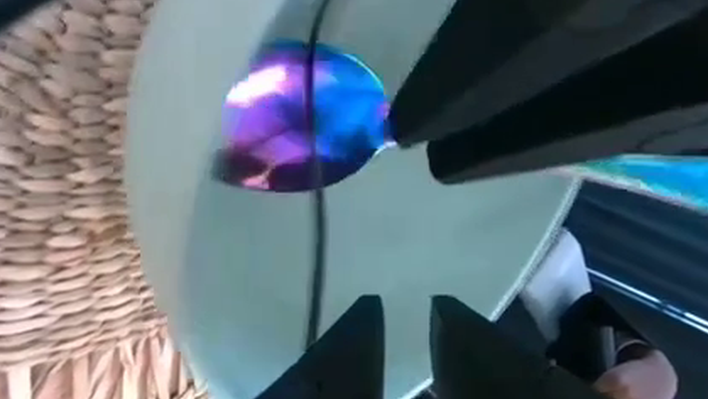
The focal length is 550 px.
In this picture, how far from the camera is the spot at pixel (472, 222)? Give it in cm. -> 19.5 cm
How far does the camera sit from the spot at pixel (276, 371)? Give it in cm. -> 13.3 cm
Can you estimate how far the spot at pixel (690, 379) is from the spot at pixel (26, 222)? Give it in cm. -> 242.6 cm
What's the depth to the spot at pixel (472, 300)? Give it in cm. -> 18.8 cm
